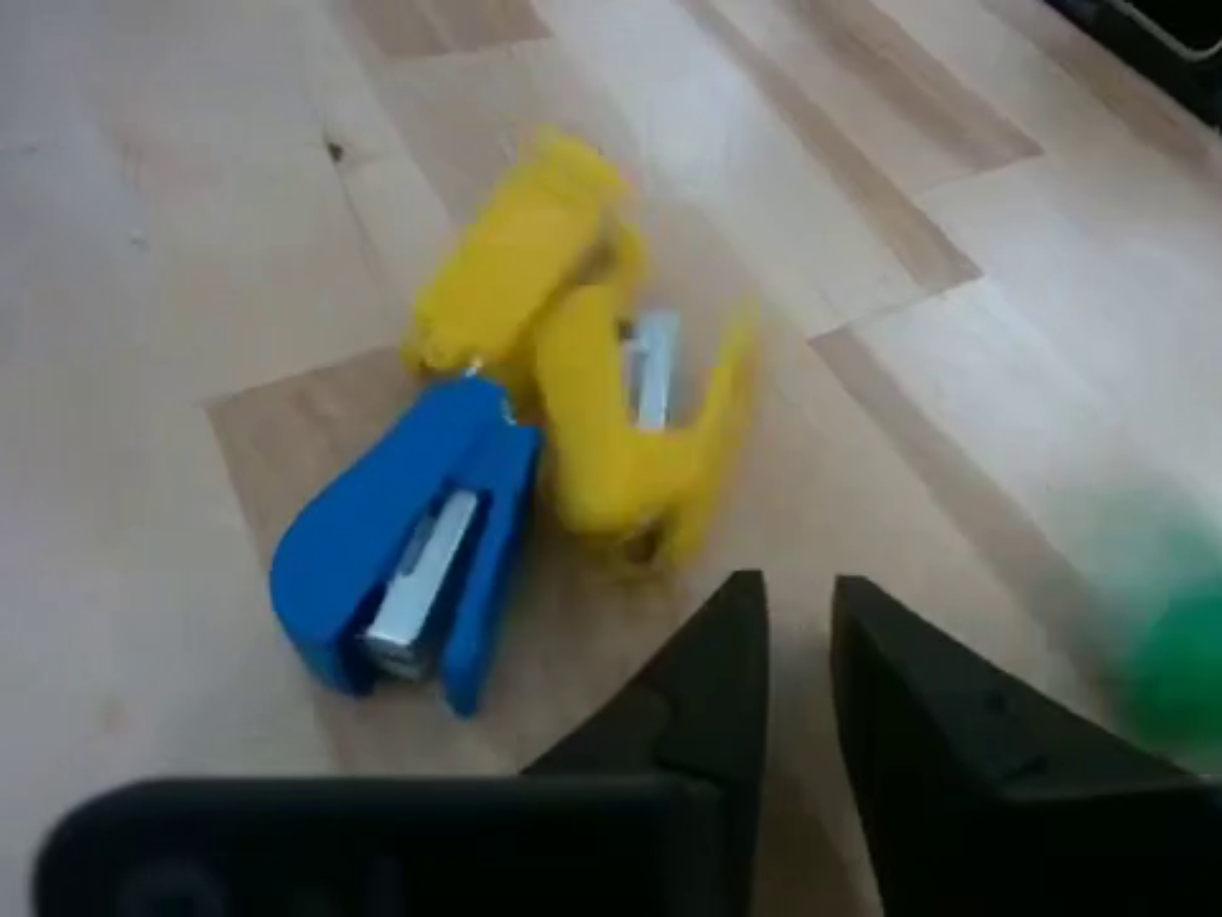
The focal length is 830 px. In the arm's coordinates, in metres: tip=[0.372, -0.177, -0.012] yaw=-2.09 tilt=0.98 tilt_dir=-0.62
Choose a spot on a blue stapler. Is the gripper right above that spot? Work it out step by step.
Blue stapler: pixel (398, 554)
Where the gripper would land: (802, 609)
Gap right in the image ≈ -0.049 m
Gap up in the image ≈ -0.004 m
Image right, in the arm's axes = (cos(yaw), sin(yaw)) = (cos(-2.09), sin(-2.09)) = (-0.496, -0.868)
Image up, in the arm's axes = (-sin(yaw), cos(yaw)) = (0.868, -0.496)
Move = gap right × image right + gap up × image up = -0.049 × (-0.496, -0.868) + (-0.004) × (0.868, -0.496) = (0.021, 0.045) m
Goal = tip + move = (0.372, -0.177) + (0.021, 0.045) = (0.393, -0.132) m
Distance to move = √(0.021² + 0.045²) = 0.050 m
Lined up (within 0.02 m)? 0.050 ≥ 0.02, so no
